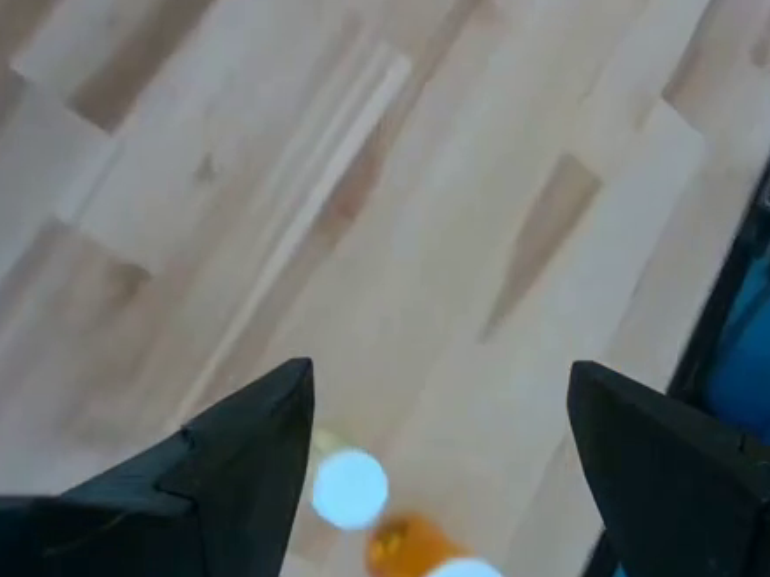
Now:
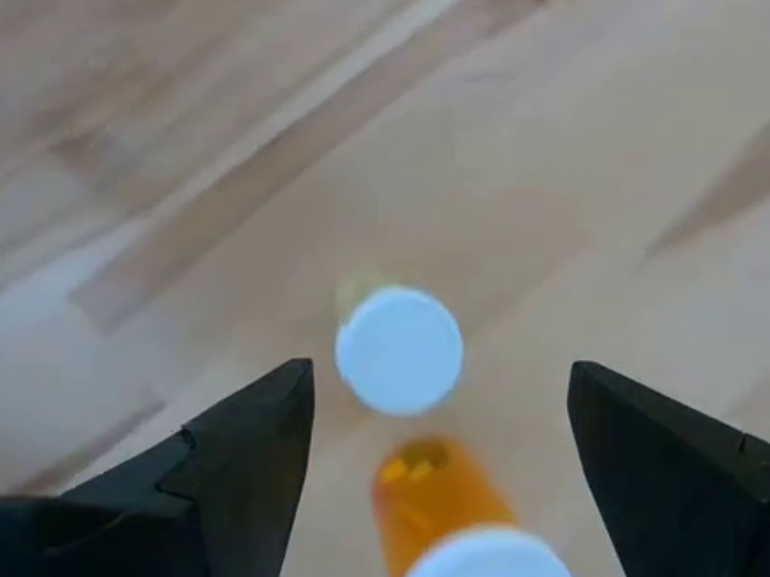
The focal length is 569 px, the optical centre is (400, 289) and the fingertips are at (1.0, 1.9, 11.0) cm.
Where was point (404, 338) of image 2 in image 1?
[349, 482]
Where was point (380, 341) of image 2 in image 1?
[337, 489]
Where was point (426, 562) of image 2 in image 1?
out of view
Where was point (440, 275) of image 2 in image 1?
[358, 415]
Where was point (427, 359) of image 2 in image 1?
[367, 488]
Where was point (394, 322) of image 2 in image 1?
[341, 476]
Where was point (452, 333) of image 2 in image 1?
[376, 467]
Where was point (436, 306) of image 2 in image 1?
[362, 456]
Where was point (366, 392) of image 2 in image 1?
[340, 520]
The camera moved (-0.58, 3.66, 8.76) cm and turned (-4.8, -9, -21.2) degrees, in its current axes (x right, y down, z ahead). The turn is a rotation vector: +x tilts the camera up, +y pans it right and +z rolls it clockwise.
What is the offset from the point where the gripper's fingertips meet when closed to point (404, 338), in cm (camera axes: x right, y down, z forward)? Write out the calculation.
Match in image 1: (349, 482)
Lens distortion: small
With the camera's turn undone = (349, 482) rotated by (4.8, 9, 21.2) degrees = (381, 415)
Disparity in y = 415 - 338 = 77 px
Pixels from centre = 415 - 289 = 126 px
Depth = (focal length * move down - pixels from centre * move ahead) / disparity = (569 * 3.66 - 126 * 8.76) / 77 = (2082.54 - 1103.76) / 77 = 978.78 / 77 = 12.7 cm
Right of the camera = (x - centre x) * depth / focal length = (404 - 400) * 12.7 / 569 = 0.1 cm
Down from the camera = (y - centre y) * depth / focal length = (338 - 289) * 12.7 / 569 = 1.1 cm
From the fingertips = (right, down, depth) - fingertips = (0.1, 1.1, 12.7) - (1.0, 1.9, 11.0) = (-0.9, -0.8, 1.7) cm
Between the fingers? no
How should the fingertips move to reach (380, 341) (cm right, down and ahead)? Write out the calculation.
Match in image 1: (337, 489)
Lens distortion: small
With the camera's turn undone = (337, 489) rotated by (4.8, 9, 21.2) degrees = (368, 417)
Disparity in y = 417 - 341 = 76 px
Pixels from centre = 417 - 289 = 128 px
Depth = (focal length * move down - pixels from centre * move ahead) / disparity = (569 * 3.66 - 128 * 8.76) / 76 = (2082.54 - 1121.28) / 76 = 961.26 / 76 = 12.6 cm
Right of the camera = (x - centre x) * depth / focal length = (380 - 400) * 12.6 / 569 = -0.4 cm
Down from the camera = (y - centre y) * depth / focal length = (341 - 289) * 12.6 / 569 = 1.2 cm
From the fingertips = (right, down, depth) - fingertips = (-0.4, 1.2, 12.6) - (1.0, 1.9, 11.0) = (-1.4, -0.7, 1.6) cm
Between the fingers? no
